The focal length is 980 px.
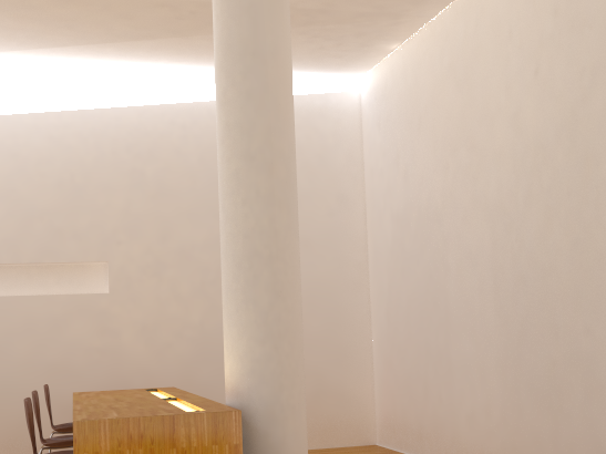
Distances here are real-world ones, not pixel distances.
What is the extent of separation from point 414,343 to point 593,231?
9.20ft

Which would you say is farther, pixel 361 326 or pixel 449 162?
pixel 361 326

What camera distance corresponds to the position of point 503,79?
5883 mm

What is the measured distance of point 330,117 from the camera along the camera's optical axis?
28.6ft

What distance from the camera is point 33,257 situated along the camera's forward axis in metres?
8.00

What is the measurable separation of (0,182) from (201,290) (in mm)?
1831

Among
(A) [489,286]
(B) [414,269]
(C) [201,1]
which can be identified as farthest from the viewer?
(B) [414,269]

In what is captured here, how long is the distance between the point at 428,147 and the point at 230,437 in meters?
3.27

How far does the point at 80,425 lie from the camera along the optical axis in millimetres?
4408

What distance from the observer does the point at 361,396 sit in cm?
846

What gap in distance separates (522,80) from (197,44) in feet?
9.41

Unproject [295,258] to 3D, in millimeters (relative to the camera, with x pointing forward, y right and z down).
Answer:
(5235, -40, 169)

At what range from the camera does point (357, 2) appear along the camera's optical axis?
6.66 metres

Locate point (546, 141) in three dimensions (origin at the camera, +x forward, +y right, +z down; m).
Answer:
(5.35, 1.33, -0.47)

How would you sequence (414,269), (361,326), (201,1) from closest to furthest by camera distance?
(201,1)
(414,269)
(361,326)

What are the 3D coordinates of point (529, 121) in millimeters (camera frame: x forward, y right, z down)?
(5556, 1285, -601)

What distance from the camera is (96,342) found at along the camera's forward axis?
26.3ft

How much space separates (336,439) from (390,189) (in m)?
2.19

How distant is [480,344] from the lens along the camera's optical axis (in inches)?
246

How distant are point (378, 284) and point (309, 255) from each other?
0.65m

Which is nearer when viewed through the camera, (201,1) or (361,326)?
(201,1)

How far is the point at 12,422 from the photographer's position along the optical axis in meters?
7.80

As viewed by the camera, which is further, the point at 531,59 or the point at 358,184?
the point at 358,184
